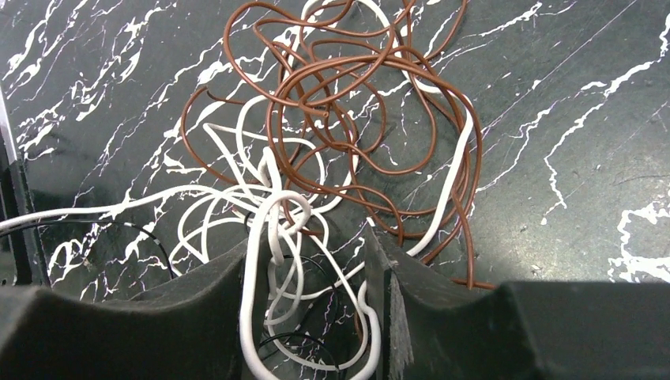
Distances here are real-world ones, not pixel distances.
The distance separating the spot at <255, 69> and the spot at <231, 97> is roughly 2.3 centimetres.
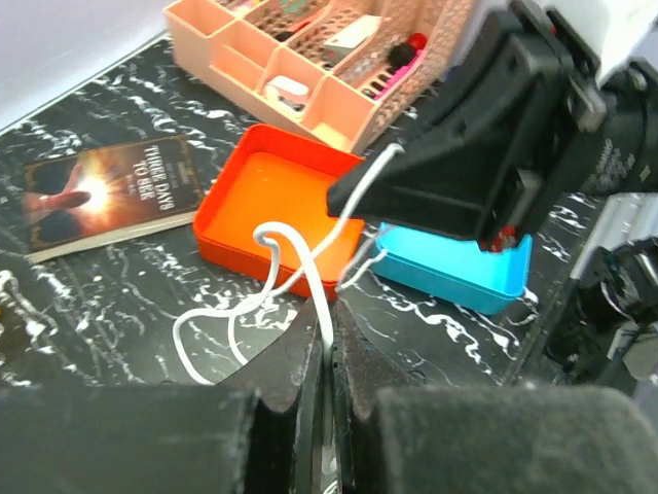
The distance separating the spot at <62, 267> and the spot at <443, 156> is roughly 48.3 centimetres.
